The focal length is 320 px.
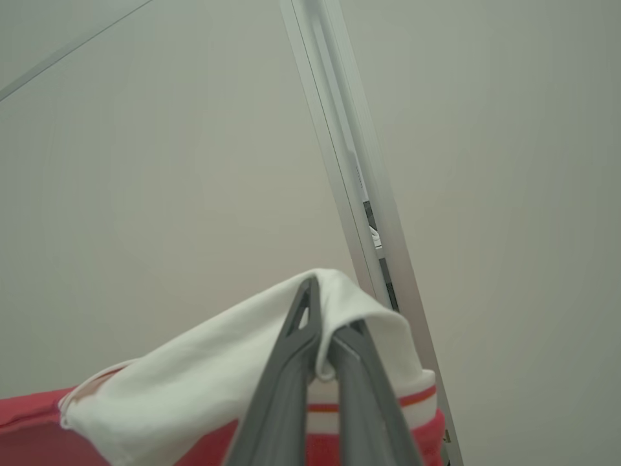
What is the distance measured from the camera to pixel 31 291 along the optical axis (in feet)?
1.653

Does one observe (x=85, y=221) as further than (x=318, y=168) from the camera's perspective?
Yes

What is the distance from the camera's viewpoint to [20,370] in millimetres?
521

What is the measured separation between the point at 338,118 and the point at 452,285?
25.1 centimetres

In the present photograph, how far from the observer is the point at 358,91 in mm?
385

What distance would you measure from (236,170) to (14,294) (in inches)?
17.22

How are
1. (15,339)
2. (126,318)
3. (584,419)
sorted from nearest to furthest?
(584,419), (126,318), (15,339)

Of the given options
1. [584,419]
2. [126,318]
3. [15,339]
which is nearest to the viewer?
[584,419]

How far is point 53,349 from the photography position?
501 millimetres

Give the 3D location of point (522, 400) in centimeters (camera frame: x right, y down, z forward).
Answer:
(26.8, 21.2, 37.5)

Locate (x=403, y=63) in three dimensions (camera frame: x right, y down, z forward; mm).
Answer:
(109, -197, 384)

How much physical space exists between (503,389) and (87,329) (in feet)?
1.972

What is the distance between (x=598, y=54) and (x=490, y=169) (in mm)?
158

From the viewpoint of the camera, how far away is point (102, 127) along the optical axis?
458 millimetres

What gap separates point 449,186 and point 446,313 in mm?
163

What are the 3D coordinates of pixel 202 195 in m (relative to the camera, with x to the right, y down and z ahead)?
(-0.142, -0.048, 0.430)

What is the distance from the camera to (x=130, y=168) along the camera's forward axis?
451mm

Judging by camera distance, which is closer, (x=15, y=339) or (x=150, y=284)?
(x=150, y=284)

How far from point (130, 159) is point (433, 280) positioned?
439 millimetres

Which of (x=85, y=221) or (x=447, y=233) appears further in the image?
(x=85, y=221)

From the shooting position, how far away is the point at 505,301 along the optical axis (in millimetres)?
386

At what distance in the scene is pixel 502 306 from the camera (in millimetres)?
387

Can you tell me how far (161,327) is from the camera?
0.456m
